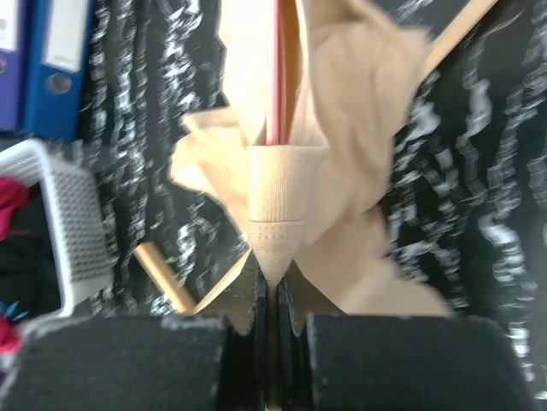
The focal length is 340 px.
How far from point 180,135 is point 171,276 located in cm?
20.8

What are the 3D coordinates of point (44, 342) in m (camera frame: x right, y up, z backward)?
(-0.023, -0.013, -0.032)

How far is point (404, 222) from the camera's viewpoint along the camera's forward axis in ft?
1.21

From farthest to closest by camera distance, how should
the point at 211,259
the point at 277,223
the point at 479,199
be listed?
the point at 211,259 > the point at 479,199 > the point at 277,223

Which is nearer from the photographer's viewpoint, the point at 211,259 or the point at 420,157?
the point at 420,157

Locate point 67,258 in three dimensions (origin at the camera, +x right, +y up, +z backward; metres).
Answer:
(-0.283, -0.066, -0.449)

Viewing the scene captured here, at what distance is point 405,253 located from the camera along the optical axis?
0.37 m

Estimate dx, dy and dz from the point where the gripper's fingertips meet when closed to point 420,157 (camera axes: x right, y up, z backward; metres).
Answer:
(0.157, 0.076, -0.213)

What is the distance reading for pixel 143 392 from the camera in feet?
0.10

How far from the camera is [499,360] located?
0.102 ft

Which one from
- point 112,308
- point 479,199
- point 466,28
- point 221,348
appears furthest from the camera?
point 112,308

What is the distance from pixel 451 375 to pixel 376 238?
351mm

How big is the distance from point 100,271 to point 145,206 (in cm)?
12.4

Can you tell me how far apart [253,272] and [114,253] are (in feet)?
1.70

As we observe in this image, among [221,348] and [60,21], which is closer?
[221,348]

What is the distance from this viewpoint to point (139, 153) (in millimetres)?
524

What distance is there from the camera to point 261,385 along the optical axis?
0.06m

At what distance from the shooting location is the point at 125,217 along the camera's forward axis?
1.769 feet

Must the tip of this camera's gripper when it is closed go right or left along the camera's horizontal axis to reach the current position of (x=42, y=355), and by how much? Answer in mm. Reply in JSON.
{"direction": "left", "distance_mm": 21}

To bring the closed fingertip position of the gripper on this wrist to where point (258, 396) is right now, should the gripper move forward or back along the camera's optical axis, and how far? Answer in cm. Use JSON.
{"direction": "back", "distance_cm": 8.2}

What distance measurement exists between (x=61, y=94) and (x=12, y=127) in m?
0.09

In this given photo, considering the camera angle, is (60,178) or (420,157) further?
(60,178)

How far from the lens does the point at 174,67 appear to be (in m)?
0.49

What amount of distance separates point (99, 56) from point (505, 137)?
602 millimetres

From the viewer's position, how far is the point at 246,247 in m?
0.45

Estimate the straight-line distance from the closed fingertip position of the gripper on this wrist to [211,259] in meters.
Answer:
0.34

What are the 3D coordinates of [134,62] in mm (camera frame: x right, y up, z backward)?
(-225, 233, -525)
